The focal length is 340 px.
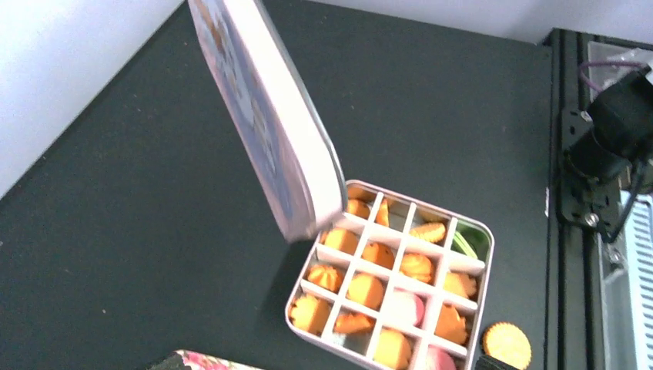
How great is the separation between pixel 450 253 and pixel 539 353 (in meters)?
0.145

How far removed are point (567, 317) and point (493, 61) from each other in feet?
1.392

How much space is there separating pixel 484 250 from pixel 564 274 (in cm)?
11.6

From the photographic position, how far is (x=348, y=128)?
1.689 ft

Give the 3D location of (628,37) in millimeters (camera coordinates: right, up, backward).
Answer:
(544, 272, -603)

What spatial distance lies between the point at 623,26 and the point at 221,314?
31.71 inches

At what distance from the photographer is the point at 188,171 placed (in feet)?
1.573

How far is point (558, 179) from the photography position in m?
0.462

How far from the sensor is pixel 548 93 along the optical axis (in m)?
0.546

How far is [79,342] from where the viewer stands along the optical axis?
37.1cm

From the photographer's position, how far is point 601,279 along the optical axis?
0.395 meters

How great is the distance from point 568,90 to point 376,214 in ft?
1.380

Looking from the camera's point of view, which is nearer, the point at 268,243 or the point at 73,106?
the point at 268,243

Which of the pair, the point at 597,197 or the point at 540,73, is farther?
the point at 540,73

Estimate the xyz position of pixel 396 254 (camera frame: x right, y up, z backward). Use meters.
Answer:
(0.078, -0.078, -0.389)

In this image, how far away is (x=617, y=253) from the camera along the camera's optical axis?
0.410 metres

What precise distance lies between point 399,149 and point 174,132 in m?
0.344

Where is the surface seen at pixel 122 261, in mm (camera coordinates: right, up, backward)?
(-258, -93, -416)

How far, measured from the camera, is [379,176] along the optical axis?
1.547 ft

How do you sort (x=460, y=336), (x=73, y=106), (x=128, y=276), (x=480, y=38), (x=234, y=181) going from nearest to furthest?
(x=460, y=336), (x=128, y=276), (x=234, y=181), (x=73, y=106), (x=480, y=38)

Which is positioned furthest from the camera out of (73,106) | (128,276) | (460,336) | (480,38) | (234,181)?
(480,38)

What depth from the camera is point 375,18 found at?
64.7 cm

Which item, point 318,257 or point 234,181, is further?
point 234,181
